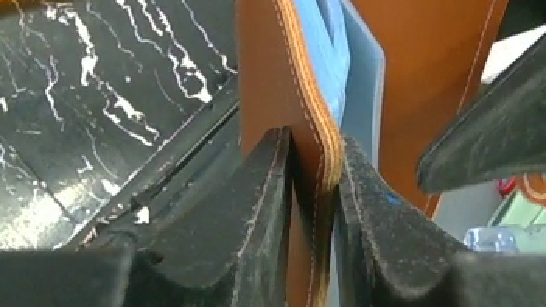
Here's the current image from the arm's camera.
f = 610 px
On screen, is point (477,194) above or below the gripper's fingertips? Point (477,194) appears below the gripper's fingertips in the frame.
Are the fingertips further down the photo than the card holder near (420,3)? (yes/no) Yes.
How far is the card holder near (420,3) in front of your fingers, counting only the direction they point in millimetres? 45 millimeters from the fingertips.
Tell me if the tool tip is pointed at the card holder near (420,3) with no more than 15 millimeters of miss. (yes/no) No
